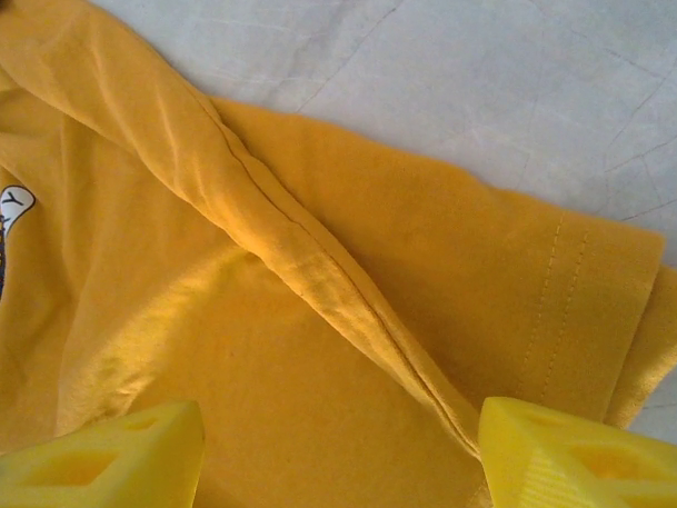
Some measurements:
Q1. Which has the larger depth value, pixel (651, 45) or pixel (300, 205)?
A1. Pixel (300, 205).

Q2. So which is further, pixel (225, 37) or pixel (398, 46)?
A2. Pixel (225, 37).

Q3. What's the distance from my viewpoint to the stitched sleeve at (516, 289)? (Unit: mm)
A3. About 123 millimetres.

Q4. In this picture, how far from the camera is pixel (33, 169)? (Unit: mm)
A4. About 247 millimetres.

